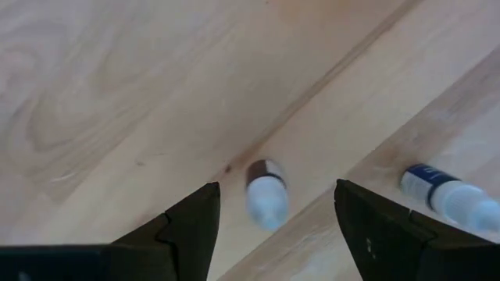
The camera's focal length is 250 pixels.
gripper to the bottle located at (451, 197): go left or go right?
right
